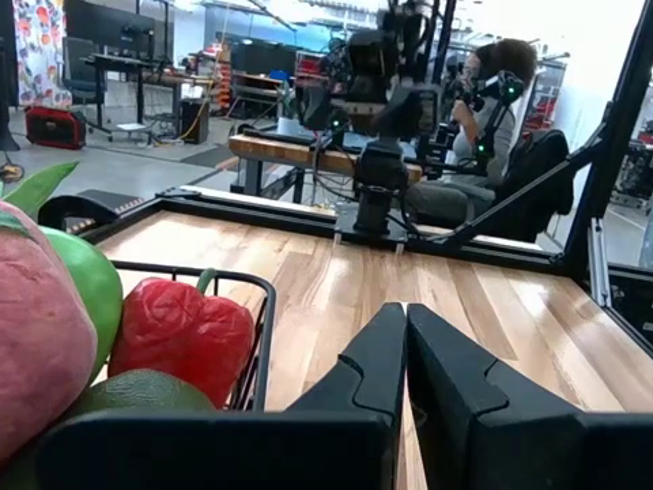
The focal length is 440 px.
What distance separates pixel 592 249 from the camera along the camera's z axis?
67.9 centimetres

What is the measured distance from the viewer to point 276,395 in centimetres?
37.6

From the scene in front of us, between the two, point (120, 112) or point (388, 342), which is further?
point (120, 112)

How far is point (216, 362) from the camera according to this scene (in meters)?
0.209

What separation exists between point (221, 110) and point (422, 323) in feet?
18.705

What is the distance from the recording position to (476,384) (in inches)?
2.52

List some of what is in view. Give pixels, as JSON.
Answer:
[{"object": "person", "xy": [523, 59]}]

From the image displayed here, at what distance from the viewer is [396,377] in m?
0.067

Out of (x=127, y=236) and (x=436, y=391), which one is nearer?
(x=436, y=391)

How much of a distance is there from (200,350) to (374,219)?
575 mm

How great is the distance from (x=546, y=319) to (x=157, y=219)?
0.618m

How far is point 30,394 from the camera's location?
0.407ft

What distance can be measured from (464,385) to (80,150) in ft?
17.120

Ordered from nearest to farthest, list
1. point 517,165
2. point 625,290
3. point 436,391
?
point 436,391, point 625,290, point 517,165

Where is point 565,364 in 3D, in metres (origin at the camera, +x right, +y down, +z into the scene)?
(0.267, 0.133, 0.466)

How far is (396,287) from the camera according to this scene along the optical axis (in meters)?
0.610

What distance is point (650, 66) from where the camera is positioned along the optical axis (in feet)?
1.993

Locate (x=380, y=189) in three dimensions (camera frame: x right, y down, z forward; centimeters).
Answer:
(9.1, -9.2, 73.3)
